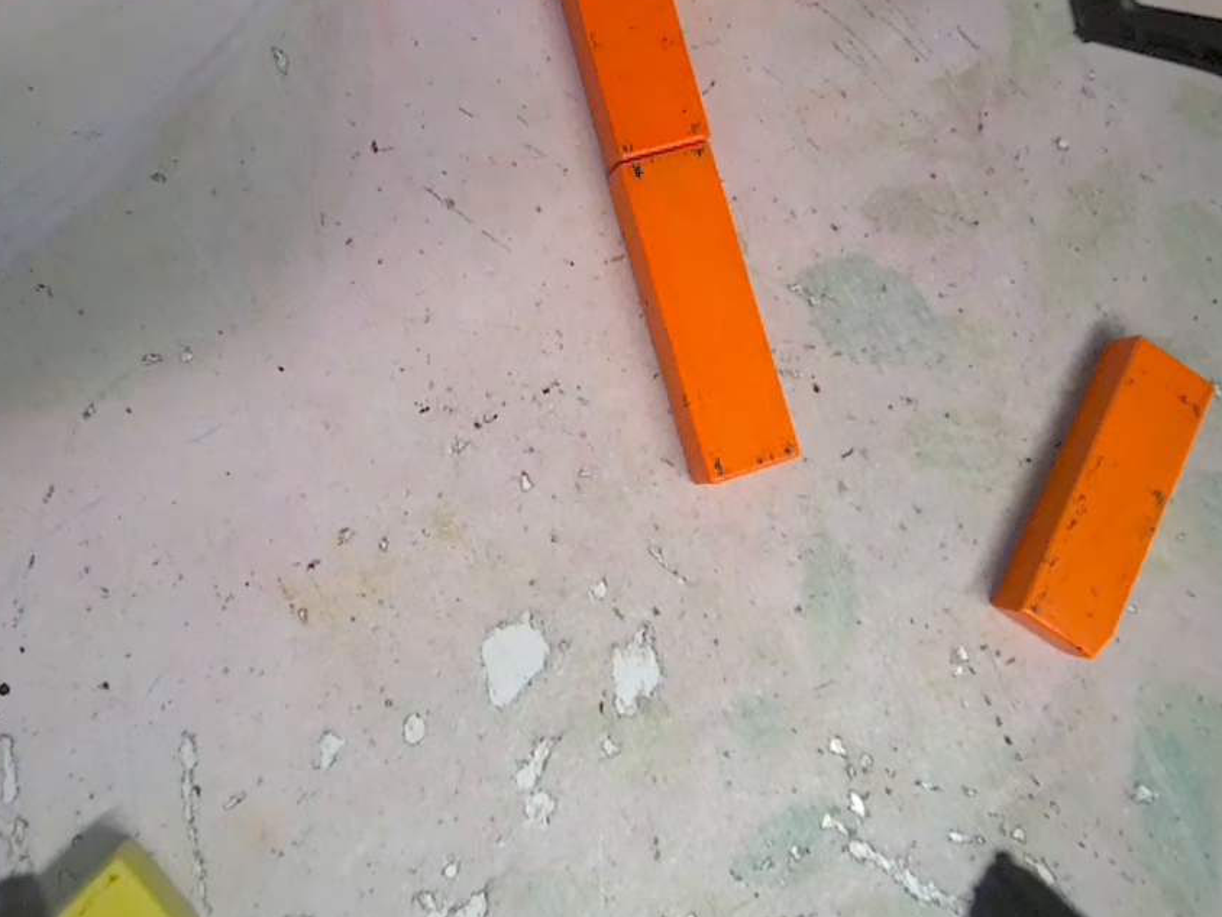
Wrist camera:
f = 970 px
- Next: overall length of the orange block at (1143,407). [inches]
- About 3.5 inches, I think.
- I need the width of the orange block at (1143,407). [inches]
- Approximately 1.3 inches.
